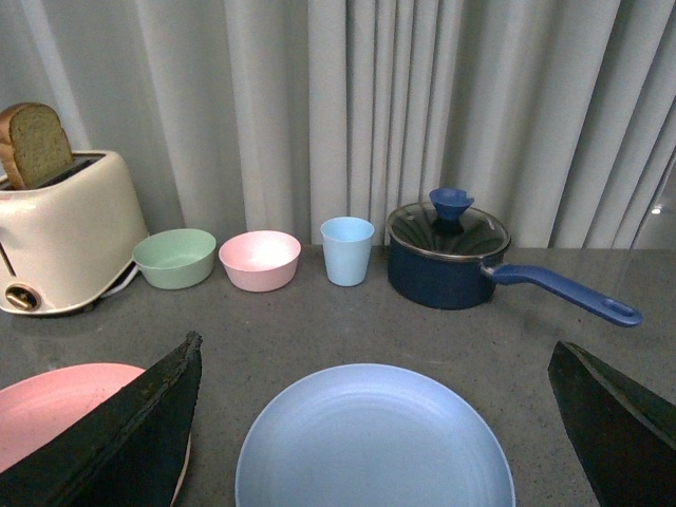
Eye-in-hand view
Estimate how far from the lens the surface at 515,212 is. approx. 70.8 cm
How far is the surface at 33,200 from me, looking through this camera? approx. 46.3 cm
Could you estimate how far the surface at 433,213 is from the camera? approx. 61.5 cm
Calculate the distance from the surface at 463,377 to the surface at 457,82. approx. 40.4 cm
How far from the camera would you say the surface at 463,377 is? approx. 46.3 cm
the camera and the surface at 194,75 more than 100 cm apart? Answer yes or no. no
Order the surface at 91,387 and the surface at 457,82 by distance to the camera: which is closest? the surface at 91,387
